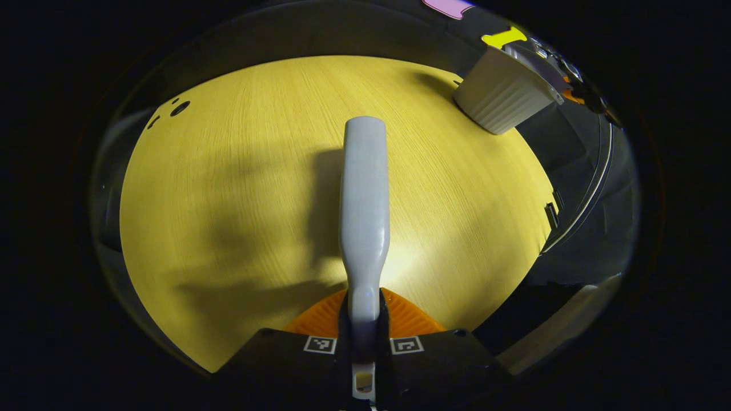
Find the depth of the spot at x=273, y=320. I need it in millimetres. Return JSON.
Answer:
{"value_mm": 125}
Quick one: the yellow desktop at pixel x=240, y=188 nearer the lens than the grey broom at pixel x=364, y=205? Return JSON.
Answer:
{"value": false}
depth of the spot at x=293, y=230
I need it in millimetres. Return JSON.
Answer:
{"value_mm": 155}
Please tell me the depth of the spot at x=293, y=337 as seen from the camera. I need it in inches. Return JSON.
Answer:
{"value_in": 2.4}
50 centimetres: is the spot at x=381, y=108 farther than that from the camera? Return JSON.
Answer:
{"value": false}
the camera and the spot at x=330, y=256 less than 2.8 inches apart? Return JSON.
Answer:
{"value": false}
